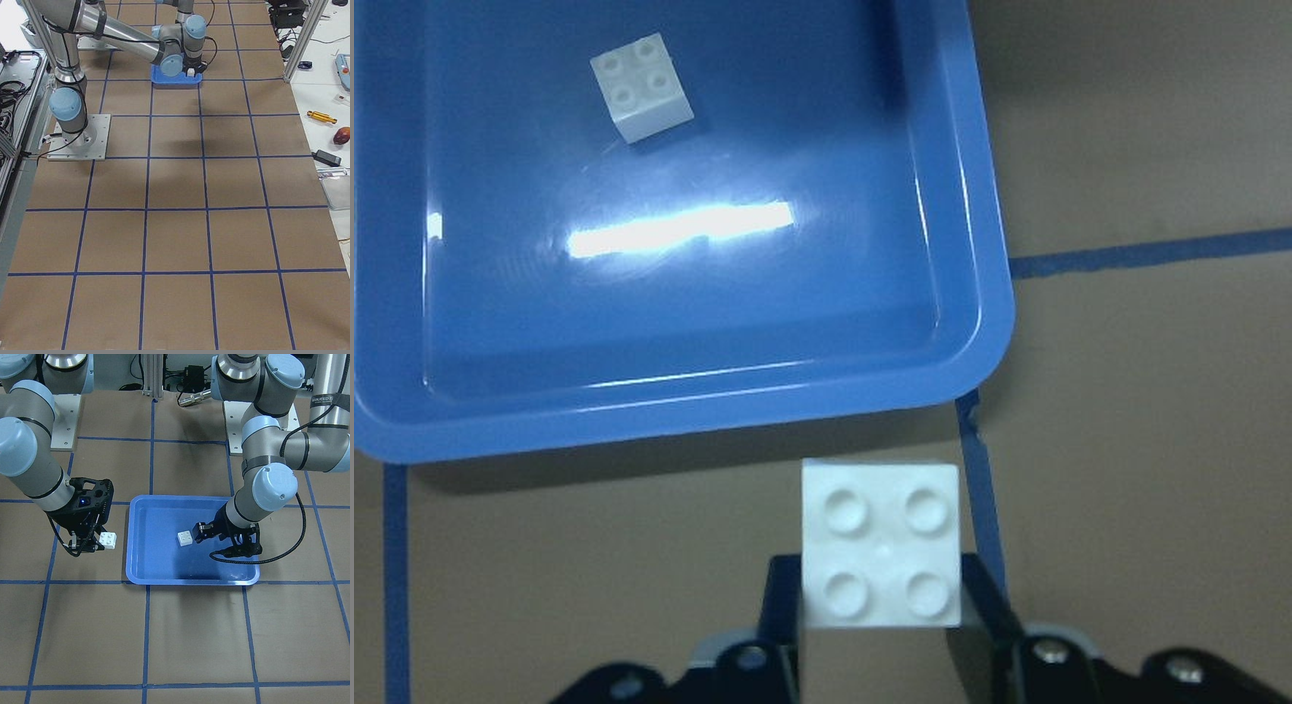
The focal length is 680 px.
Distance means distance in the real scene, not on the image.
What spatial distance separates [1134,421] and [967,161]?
0.12 meters

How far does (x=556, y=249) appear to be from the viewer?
292 millimetres

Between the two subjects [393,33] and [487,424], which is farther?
[393,33]

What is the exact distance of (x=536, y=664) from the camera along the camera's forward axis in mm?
267

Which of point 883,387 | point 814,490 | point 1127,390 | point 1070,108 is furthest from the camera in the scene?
point 1070,108

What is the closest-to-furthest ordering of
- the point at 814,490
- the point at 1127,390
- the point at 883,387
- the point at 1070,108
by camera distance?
the point at 814,490 < the point at 883,387 < the point at 1127,390 < the point at 1070,108

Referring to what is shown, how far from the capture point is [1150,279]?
0.28 m

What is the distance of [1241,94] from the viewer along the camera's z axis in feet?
0.96

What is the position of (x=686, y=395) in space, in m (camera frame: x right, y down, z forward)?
(-0.053, 0.016, 0.256)

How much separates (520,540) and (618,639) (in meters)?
0.06

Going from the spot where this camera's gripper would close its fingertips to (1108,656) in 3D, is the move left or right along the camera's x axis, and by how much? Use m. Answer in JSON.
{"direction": "right", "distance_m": 0.096}

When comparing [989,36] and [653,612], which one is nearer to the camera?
[653,612]

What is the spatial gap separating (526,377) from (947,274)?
178 mm

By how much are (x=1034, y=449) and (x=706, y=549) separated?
0.14 meters

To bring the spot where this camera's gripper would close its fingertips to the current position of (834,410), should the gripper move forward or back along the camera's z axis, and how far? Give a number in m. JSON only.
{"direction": "forward", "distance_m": 0.088}

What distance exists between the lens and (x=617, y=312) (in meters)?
0.29

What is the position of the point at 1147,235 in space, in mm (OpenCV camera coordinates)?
(135, -49, 286)

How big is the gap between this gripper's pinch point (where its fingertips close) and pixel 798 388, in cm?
10.2

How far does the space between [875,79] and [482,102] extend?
0.575 feet

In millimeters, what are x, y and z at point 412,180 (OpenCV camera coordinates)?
(-180, -75, 297)

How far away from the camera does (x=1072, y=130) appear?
11.58 inches

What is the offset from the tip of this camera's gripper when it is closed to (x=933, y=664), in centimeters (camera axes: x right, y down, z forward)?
(2.9, 6.2, 10.1)

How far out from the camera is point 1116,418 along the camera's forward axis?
0.899 ft

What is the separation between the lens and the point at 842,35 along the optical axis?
0.997 ft

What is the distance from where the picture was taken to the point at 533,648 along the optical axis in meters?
0.27

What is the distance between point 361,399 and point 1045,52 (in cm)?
31.4
